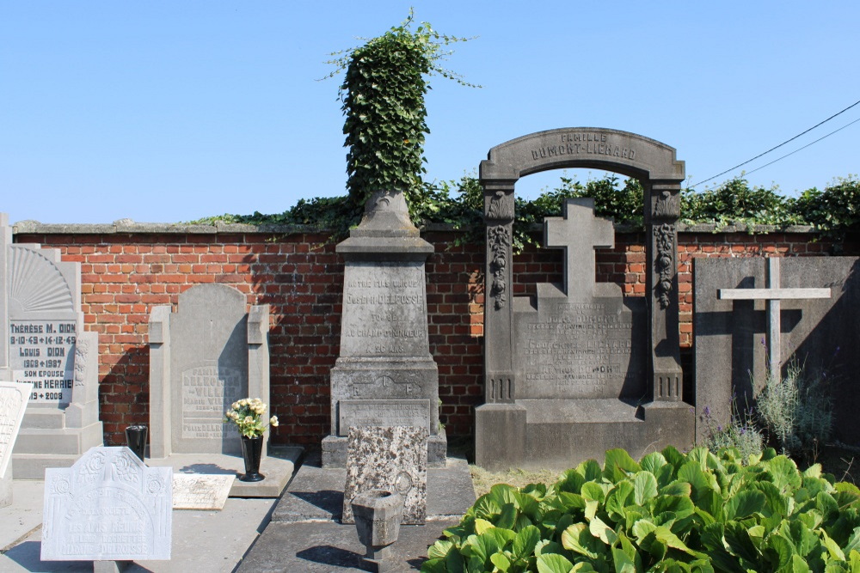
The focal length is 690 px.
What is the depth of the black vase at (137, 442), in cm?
580.1
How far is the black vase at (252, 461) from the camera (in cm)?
567.2
